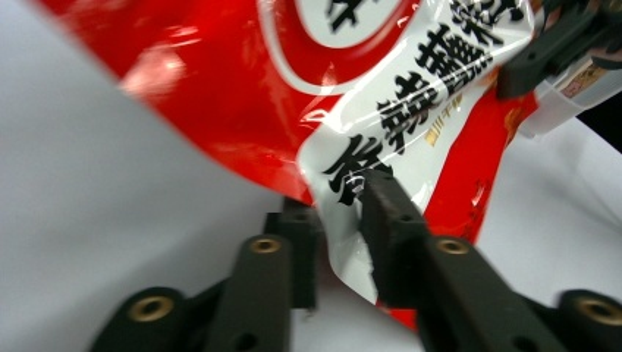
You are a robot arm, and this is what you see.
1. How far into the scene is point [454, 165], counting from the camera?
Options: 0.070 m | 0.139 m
0.139 m
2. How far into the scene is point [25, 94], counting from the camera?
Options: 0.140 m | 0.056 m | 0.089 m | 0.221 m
0.140 m
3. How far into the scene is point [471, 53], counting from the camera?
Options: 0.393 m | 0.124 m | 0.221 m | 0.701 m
0.124 m
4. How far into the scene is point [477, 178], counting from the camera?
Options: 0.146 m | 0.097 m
0.146 m
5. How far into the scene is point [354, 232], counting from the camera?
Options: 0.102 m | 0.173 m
0.102 m
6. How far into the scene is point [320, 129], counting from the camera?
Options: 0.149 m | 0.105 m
0.105 m
